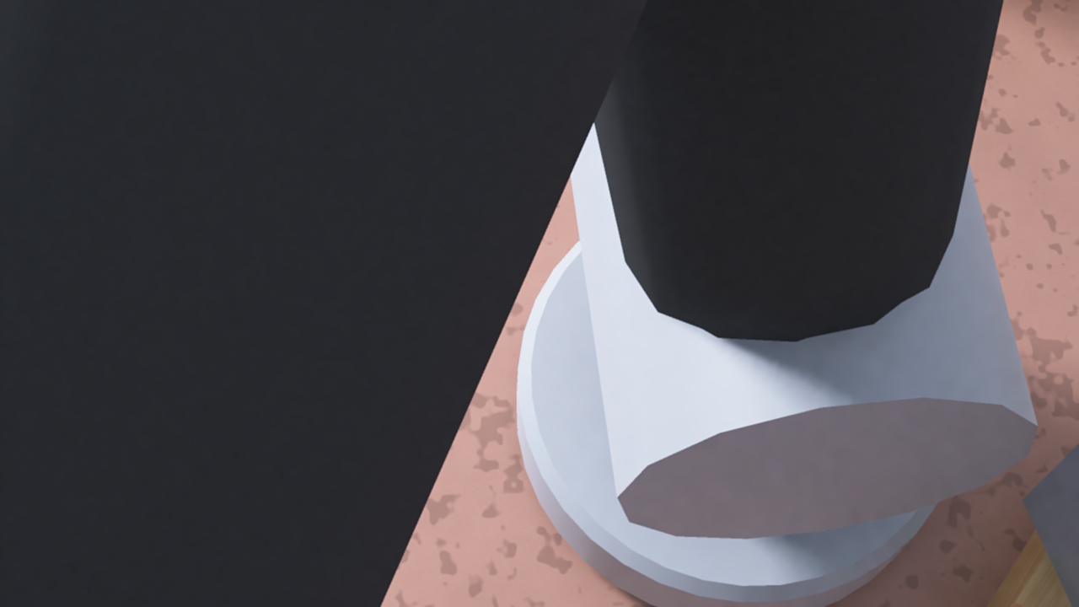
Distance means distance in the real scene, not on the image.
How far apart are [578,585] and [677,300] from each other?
167mm

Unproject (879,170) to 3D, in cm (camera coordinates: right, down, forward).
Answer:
(6.5, -2.5, 31.0)

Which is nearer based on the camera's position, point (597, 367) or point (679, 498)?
point (679, 498)

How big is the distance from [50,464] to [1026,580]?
14.89 inches

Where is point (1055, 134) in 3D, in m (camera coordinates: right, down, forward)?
(0.191, -0.063, 0.600)

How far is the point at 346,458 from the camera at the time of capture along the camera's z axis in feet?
0.549

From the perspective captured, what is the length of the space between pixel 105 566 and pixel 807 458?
26.9cm

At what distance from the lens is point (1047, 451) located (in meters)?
0.548

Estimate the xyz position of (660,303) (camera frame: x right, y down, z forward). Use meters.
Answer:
(0.030, 0.000, 0.396)

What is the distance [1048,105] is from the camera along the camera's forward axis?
1.985 ft

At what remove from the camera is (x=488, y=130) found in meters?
0.152

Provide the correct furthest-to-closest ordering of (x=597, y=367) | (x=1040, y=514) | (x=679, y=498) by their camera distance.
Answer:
1. (x=597, y=367)
2. (x=1040, y=514)
3. (x=679, y=498)

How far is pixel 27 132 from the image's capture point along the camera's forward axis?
0.143 meters

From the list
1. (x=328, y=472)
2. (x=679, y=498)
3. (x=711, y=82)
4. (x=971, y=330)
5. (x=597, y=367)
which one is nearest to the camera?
(x=328, y=472)

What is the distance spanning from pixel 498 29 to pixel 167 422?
0.161 feet

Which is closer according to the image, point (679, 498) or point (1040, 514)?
point (679, 498)

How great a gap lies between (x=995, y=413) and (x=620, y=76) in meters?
0.150

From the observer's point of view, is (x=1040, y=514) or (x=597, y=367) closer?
(x=1040, y=514)

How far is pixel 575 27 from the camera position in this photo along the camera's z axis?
154 millimetres

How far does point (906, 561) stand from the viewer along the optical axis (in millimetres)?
531

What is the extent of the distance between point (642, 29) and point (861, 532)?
0.865 ft

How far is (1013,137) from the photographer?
59.9 cm

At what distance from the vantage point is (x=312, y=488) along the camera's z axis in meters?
0.167
